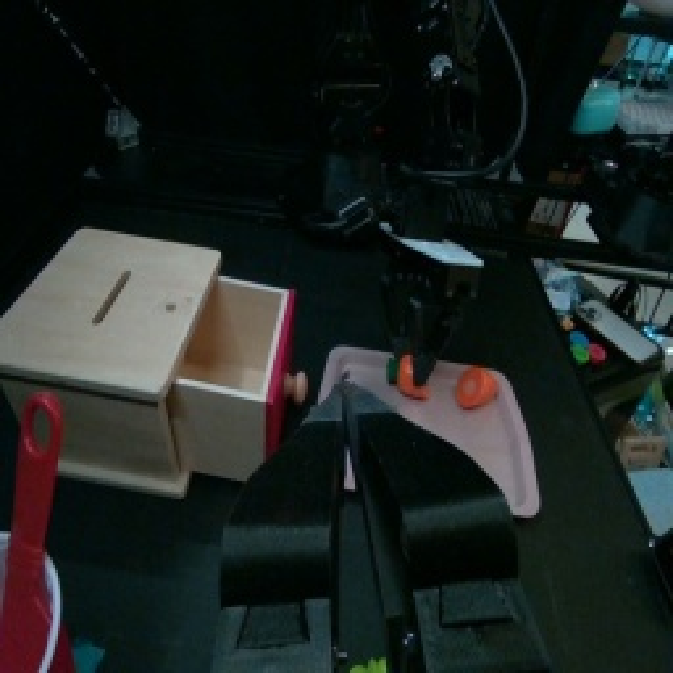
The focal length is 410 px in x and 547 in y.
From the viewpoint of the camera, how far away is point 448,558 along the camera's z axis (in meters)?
0.07

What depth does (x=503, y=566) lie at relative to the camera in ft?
0.23

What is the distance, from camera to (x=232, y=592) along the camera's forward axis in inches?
2.76

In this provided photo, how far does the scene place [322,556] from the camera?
7.1 centimetres

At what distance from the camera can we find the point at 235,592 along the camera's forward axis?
0.230ft

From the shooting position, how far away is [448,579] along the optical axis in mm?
71

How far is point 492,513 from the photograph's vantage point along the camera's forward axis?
7.3 cm
